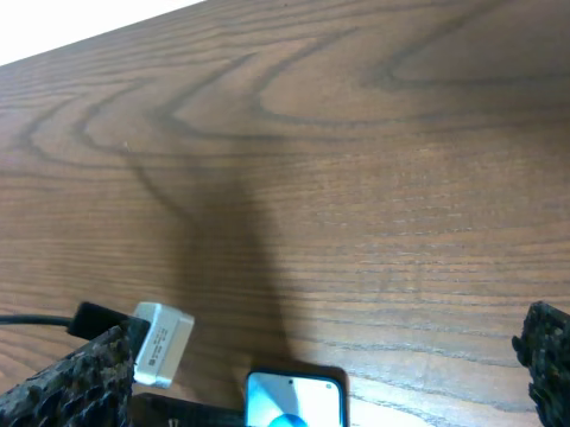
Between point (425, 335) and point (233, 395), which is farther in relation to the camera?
point (233, 395)

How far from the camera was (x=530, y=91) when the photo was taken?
23.3cm

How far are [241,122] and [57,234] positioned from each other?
23.1cm

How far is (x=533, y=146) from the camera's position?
0.753 feet

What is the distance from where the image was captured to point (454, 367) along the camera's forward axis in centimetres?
23.6

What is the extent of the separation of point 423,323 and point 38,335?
0.372 meters

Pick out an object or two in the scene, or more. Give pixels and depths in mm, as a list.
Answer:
- small white plug block (160, 342): 220 mm
- phone (295, 399): 271 mm

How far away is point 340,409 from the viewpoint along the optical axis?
255 millimetres

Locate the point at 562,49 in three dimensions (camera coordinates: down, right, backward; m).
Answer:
(-0.104, 0.175, -0.227)

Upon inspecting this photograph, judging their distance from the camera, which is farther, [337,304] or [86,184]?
[86,184]

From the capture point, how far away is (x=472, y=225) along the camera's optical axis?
0.240 metres

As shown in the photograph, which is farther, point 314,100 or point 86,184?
point 86,184

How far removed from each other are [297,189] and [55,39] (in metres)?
0.331

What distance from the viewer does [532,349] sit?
0.079m

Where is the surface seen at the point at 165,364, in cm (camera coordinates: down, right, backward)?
(8.5, -6.6, -22.0)

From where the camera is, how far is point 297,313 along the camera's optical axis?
0.285 metres

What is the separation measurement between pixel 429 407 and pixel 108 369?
22.0cm

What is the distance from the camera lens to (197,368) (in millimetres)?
318
